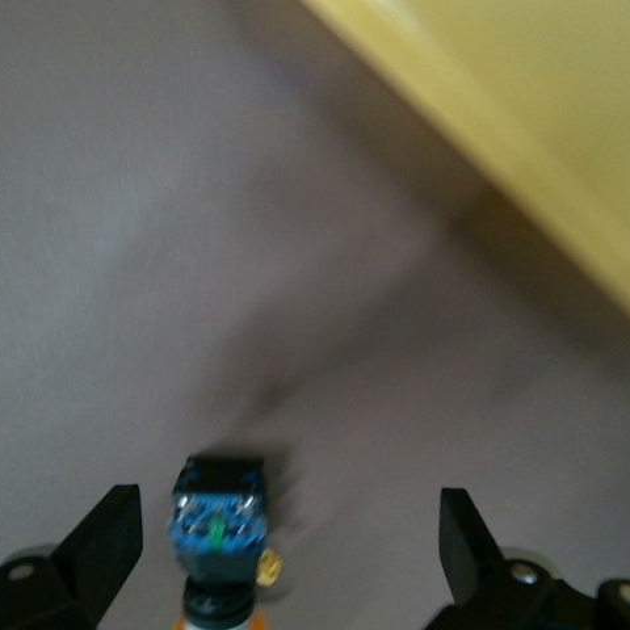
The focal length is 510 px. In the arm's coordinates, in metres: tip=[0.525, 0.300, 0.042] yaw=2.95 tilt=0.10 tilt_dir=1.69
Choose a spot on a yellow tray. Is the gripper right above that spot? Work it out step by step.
Yellow tray: at (603, 110)
Spot straight below the gripper: (299, 434)
Offset right in the image ≈ 0.117 m
Offset up in the image ≈ 0.128 m
Image right, in the arm's axes = (cos(yaw), sin(yaw)) = (cos(2.95), sin(2.95)) = (-0.982, 0.190)
Image up, in the arm's axes = (-sin(yaw), cos(yaw)) = (-0.190, -0.982)
Move = offset right * image right + offset up * image up = 0.117 * (-0.982, 0.190) + 0.128 * (-0.190, -0.982) = (-0.139, -0.103) m
Goal = tip + move = (0.525, 0.300) + (-0.139, -0.103) = (0.386, 0.197) m
Length of the move = sqrt((-0.139)^2 + (-0.103)^2) = 0.173 m
Lined up (within 0.02 m)? 0.173 >= 0.02, so no
